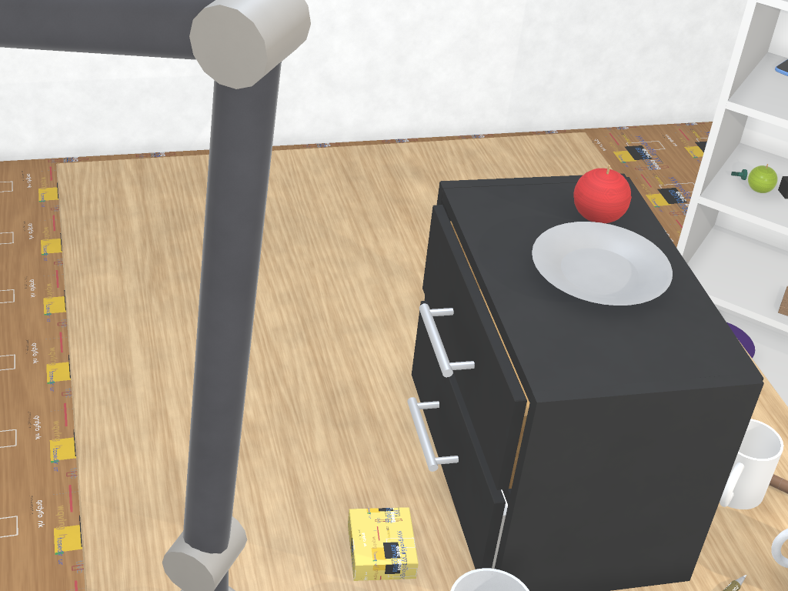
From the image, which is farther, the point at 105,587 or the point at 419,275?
the point at 419,275

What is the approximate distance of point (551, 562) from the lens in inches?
48.03

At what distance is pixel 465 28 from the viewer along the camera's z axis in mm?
3494

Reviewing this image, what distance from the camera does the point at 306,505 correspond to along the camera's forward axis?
4.376 feet

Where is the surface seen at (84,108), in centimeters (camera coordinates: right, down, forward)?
(-88.3, -53.2, 334.8)

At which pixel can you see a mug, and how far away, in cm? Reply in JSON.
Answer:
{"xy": [752, 471], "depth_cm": 134.7}

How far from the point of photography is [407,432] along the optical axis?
1.440 m

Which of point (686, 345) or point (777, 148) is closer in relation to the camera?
point (686, 345)

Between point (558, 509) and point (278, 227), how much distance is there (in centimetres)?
75.1

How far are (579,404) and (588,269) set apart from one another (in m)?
0.200

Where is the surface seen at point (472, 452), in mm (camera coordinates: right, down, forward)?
(83, 167, 1245)

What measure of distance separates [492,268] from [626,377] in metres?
0.197

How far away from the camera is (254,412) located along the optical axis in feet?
4.742

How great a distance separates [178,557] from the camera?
42.72 inches

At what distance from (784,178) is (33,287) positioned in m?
1.823

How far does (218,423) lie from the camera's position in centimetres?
97.6

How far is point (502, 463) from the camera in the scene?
3.748 ft

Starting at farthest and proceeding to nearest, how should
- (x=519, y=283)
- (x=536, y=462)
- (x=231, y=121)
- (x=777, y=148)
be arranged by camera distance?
(x=777, y=148) > (x=519, y=283) > (x=536, y=462) > (x=231, y=121)
